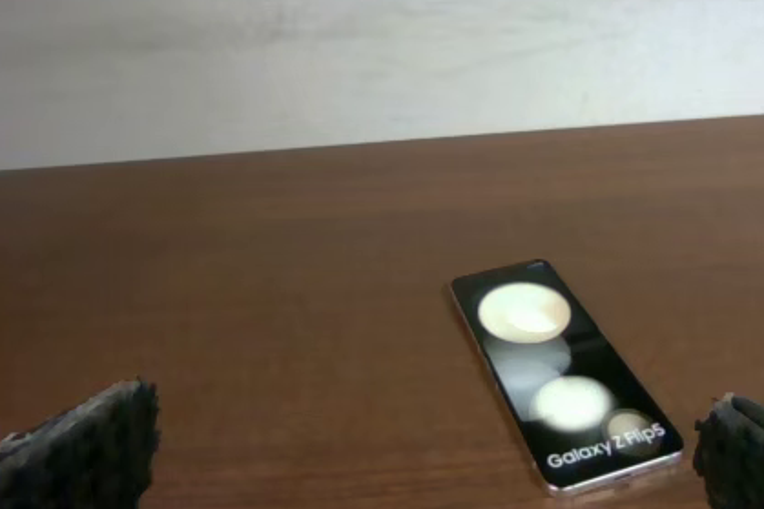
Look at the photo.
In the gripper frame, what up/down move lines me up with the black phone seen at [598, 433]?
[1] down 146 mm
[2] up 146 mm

[1] down 146 mm

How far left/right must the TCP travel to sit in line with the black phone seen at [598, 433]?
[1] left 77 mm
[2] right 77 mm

[2] right 77 mm

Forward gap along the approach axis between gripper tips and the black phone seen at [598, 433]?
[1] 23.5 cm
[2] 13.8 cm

[2] 13.8 cm

